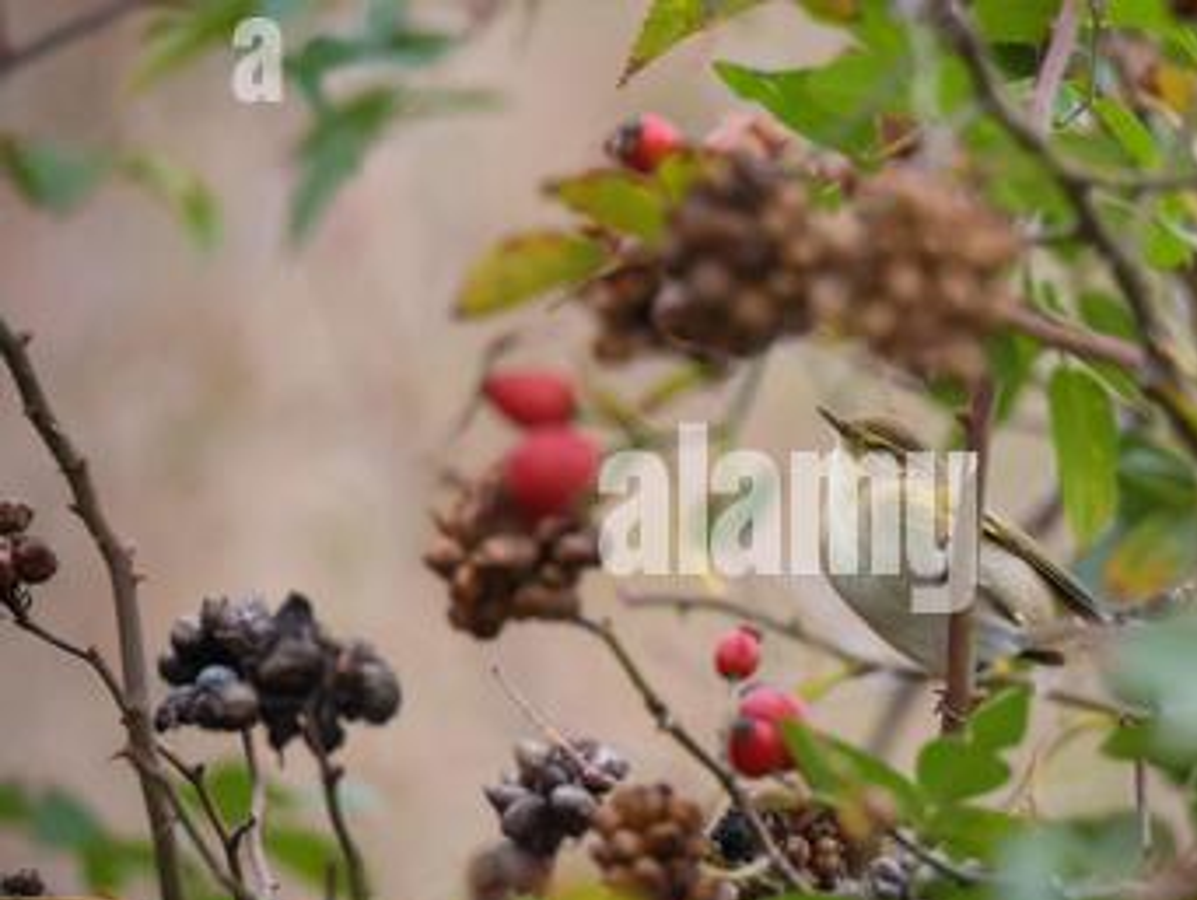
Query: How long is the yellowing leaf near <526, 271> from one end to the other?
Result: 4cm end to end.
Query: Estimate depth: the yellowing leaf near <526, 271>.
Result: Depth: 85cm.
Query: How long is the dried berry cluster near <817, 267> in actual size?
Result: 9cm, roughly.
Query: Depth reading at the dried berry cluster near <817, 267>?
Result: The dried berry cluster near <817, 267> sits about 78cm away.
